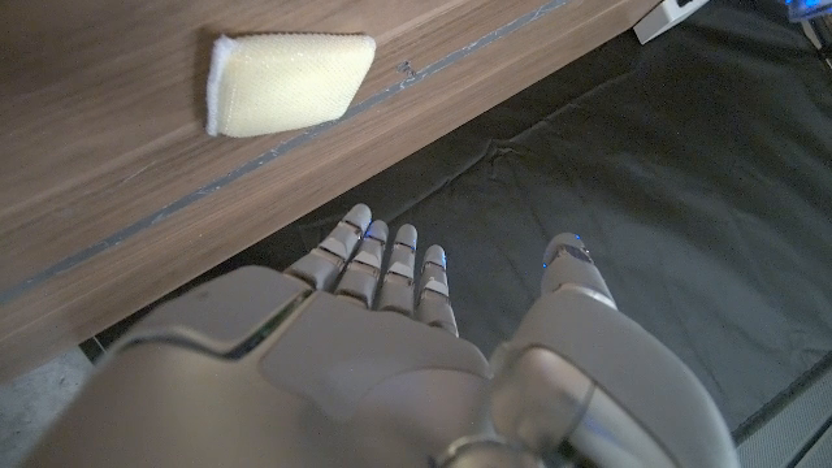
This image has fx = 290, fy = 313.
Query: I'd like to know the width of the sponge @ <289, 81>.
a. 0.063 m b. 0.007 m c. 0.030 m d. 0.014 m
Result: a
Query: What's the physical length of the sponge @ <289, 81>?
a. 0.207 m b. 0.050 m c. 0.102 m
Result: c
